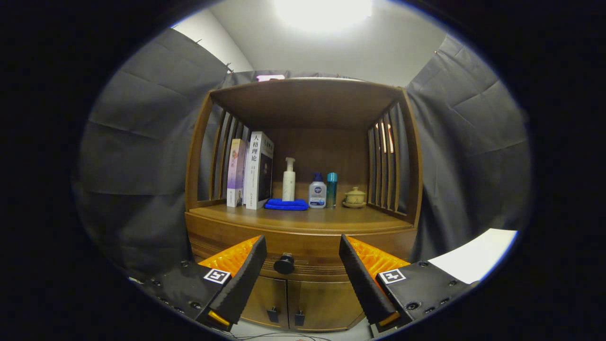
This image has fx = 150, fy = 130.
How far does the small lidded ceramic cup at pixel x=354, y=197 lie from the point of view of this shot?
The depth is 60.0 cm.
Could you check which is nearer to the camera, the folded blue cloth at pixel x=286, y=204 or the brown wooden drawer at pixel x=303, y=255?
The brown wooden drawer sits closer.
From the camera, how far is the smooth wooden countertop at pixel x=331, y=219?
Looks like 39.5 cm.
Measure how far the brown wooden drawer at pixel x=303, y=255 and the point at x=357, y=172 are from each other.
They're about 53.7 cm apart.
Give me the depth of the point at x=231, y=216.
Close to 33.7 cm.
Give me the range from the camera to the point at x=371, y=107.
45.0 cm.
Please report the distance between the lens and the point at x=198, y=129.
Roughly 35.0 cm.
